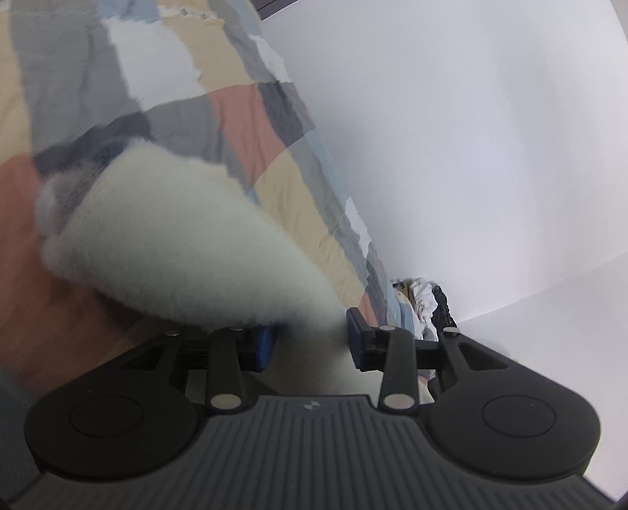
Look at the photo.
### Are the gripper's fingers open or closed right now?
Open, with the fingers apart.

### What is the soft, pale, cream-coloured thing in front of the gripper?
It looks like a piece of soft, fleecy fabric.

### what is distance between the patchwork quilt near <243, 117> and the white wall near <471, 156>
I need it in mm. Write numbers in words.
one thousand one hundred thirty-two millimetres

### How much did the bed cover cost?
The photo can't tell that.

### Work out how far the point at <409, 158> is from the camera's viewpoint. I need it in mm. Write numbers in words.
one thousand three hundred fifteen millimetres

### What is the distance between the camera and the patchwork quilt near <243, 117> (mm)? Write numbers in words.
five hundred twenty-nine millimetres

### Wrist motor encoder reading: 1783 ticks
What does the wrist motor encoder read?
1783 ticks

